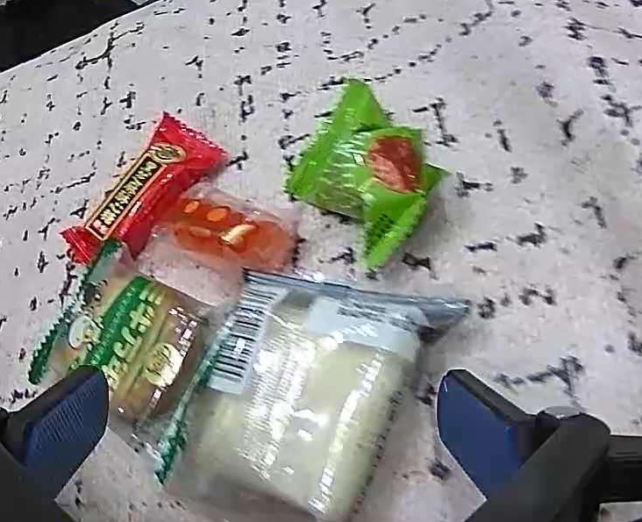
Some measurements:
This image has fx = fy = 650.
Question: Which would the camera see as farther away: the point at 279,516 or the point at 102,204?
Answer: the point at 102,204

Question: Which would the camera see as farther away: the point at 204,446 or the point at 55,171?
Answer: the point at 55,171

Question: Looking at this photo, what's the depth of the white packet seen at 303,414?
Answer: 16.6 centimetres

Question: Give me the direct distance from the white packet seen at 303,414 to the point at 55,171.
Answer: 21.5 centimetres

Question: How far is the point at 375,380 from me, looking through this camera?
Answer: 16.3 centimetres

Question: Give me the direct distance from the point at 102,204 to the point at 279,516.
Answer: 14.5 centimetres

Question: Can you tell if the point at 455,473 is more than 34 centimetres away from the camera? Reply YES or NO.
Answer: NO

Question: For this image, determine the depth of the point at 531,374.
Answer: 17.4 centimetres

